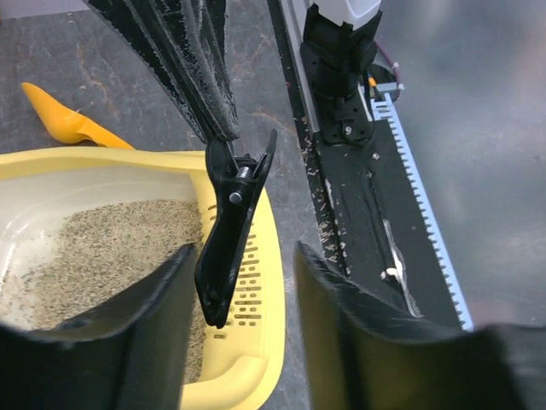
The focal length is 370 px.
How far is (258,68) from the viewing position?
59.3 cm

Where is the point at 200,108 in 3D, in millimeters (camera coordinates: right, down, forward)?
(-25, -33, 124)

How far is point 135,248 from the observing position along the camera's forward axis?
17.79 inches

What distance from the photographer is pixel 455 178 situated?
1.694ft

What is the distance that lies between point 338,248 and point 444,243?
0.436 feet

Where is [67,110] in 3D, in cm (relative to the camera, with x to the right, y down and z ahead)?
(-27.6, -12.7, 47.7)

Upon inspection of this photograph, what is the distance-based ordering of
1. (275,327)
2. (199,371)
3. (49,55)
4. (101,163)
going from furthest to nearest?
(49,55)
(199,371)
(101,163)
(275,327)

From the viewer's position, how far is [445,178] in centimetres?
51.7

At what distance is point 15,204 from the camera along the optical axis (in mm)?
422

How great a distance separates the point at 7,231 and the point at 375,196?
0.475m

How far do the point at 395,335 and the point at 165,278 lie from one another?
0.064 meters

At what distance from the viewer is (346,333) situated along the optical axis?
0.071 meters

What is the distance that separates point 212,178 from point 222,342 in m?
0.248

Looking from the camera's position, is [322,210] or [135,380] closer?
[135,380]

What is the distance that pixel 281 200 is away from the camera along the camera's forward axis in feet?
1.626

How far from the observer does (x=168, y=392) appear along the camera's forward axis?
3.83 inches

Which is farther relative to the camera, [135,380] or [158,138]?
[158,138]

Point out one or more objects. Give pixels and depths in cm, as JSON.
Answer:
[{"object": "black clip", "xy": [229, 247], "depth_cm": 11.5}, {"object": "litter box", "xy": [53, 161], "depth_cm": 35.7}]
